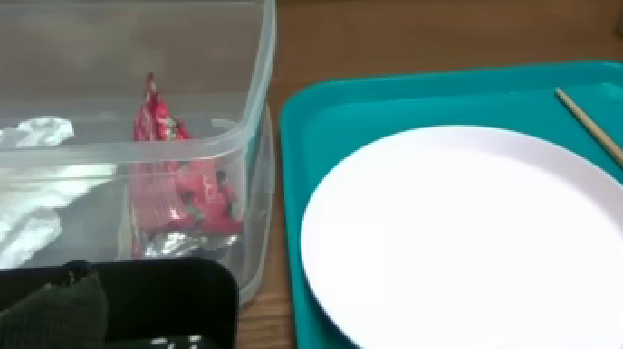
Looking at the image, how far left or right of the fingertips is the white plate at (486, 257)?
52 millimeters to the right

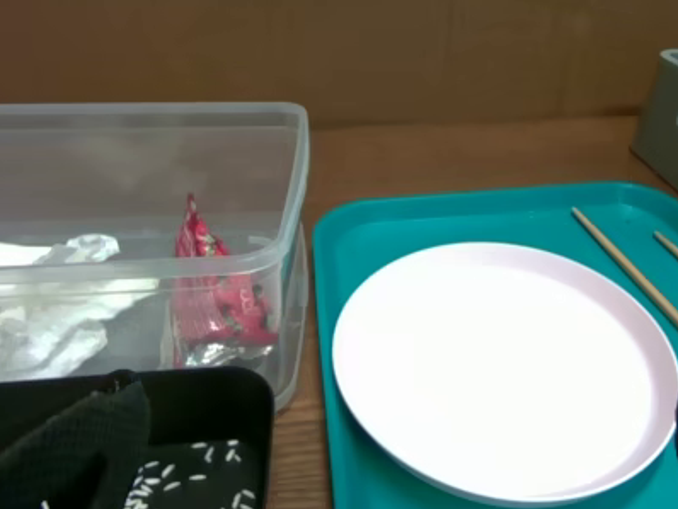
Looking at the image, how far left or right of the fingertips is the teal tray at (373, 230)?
32 millimeters to the left

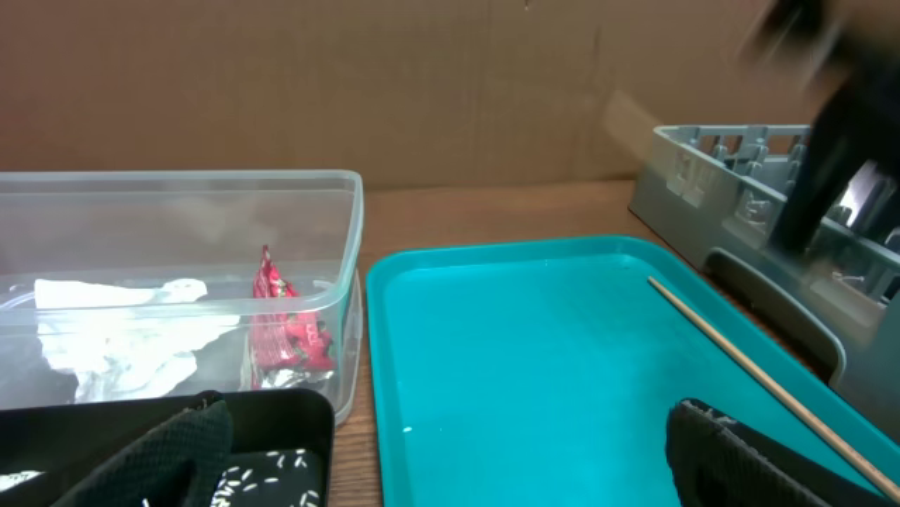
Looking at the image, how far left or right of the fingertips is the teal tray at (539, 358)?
66 millimeters to the right

